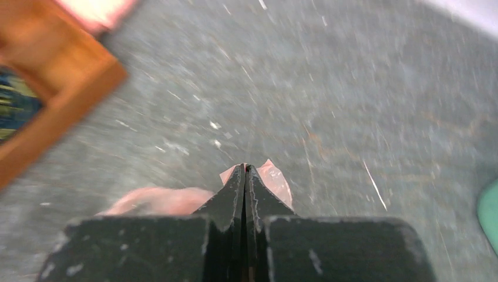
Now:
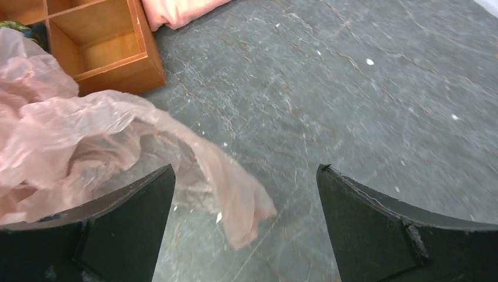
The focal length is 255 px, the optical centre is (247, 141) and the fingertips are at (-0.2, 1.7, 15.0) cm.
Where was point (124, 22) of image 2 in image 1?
[64, 36]
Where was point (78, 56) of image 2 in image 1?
[41, 83]
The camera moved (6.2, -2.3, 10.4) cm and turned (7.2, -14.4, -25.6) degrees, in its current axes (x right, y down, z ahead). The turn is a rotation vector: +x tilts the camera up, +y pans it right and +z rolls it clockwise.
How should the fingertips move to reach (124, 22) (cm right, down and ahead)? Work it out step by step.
Match in image 1: (64, 36)
Lens distortion: small
Corrected for the turn = (64, 36) rotated by (-7.2, 14.4, 25.6) degrees = (197, 35)
Parallax in x = 197 − 124 = 73 px
Pixels from centre = 197 − 247 = -50 px
Depth = (focal length × move right − pixels from centre × move ahead) / parallax = (255 × 6.2 − (-50) × 10.4) / 73 = (1581 − (-520)) / 73 = 2101 / 73 = 28.8 cm
Right of the camera ≈ -14.1 cm
Down from the camera ≈ -13.7 cm
From the fingertips = (right, down, depth) − fingertips = (-14.1, -13.7, 28.8) − (-0.2, 1.7, 15.0) = (-13.9, -15.4, 13.8) cm
Would closing now pinch that exact spot? no
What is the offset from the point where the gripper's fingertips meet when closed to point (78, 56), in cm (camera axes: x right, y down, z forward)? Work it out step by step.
Match in image 1: (41, 83)
Lens distortion: small
Corrected for the turn = (41, 83) rotated by (-7.2, 14.4, 25.6) degrees = (163, 64)
Parallax in x = 163 − 78 = 85 px
Pixels from centre = 163 − 247 = -84 px
Depth = (focal length × move right − pixels from centre × move ahead) / parallax = (255 × 6.2 − (-84) × 10.4) / 85 = (1581 − (-873.6)) / 85 = 2454.6 / 85 = 28.9 cm
Right of the camera ≈ -19.5 cm
Down from the camera ≈ -9.8 cm
From the fingertips = (right, down, depth) − fingertips = (-19.5, -9.8, 28.9) − (-0.2, 1.7, 15.0) = (-19.3, -11.5, 13.9) cm
Would closing now pinch that exact spot? no
